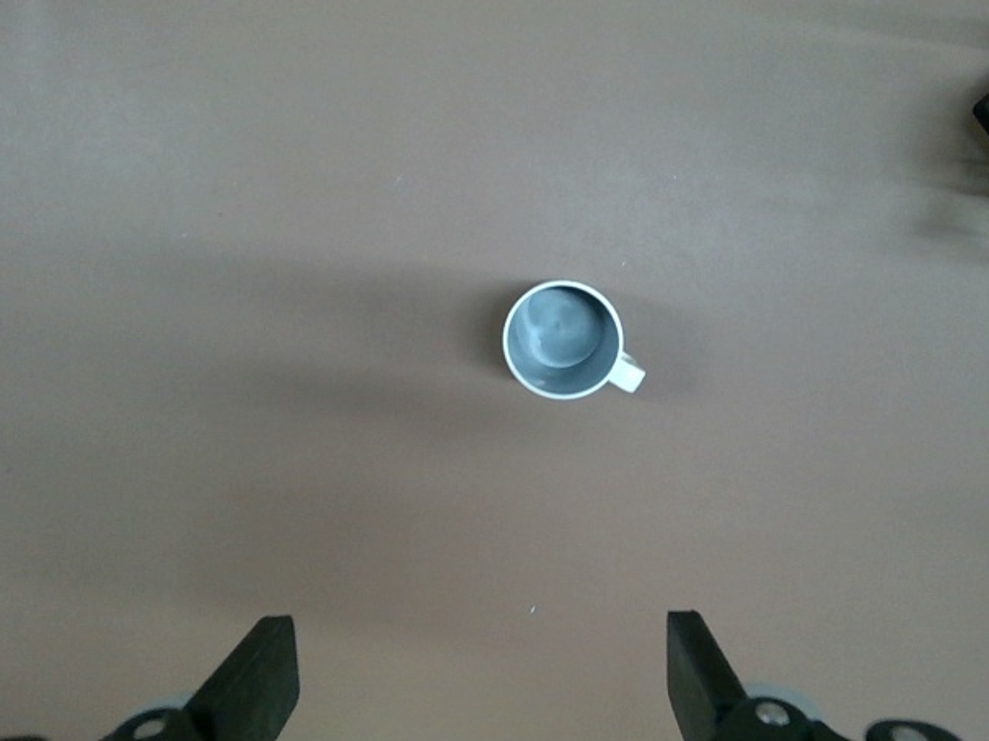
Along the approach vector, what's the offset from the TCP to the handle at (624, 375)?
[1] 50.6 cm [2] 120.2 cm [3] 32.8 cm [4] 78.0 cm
3
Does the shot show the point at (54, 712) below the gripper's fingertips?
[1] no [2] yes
2
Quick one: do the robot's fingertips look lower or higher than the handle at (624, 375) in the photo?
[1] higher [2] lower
2
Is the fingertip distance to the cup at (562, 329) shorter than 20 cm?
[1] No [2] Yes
1
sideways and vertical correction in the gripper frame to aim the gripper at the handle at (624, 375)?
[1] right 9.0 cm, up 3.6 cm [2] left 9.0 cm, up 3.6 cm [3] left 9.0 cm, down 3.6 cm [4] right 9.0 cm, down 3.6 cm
1
